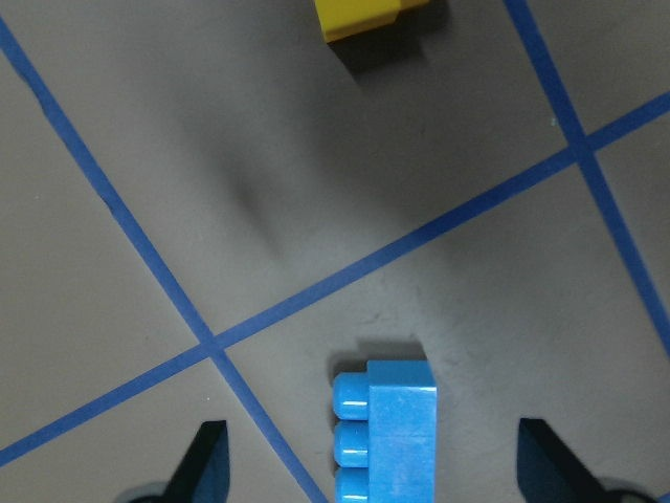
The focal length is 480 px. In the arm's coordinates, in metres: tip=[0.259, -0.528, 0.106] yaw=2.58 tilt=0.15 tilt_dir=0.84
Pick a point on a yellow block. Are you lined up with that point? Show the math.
Yellow block: pixel (342, 18)
Going straight down, the gripper lands at: (365, 305)
Offset right in the picture ~ -0.011 m
Offset up in the picture ~ 0.145 m
Picture right, in the arm's axes = (cos(yaw), sin(yaw)) = (cos(2.58), sin(2.58)) = (-0.846, 0.533)
Picture up, in the arm's axes = (-sin(yaw), cos(yaw)) = (-0.533, -0.846)
Move = offset right * picture right + offset up * picture up = -0.011 * (-0.846, 0.533) + 0.145 * (-0.533, -0.846) = (-0.068, -0.129) m
Goal = tip + move = (0.259, -0.528) + (-0.068, -0.129) = (0.191, -0.657) m
Length of the move = sqrt((-0.068)**2 + (-0.129)**2) = 0.146 m
Lined up (within 0.02 m)? 0.146 >= 0.02, so no
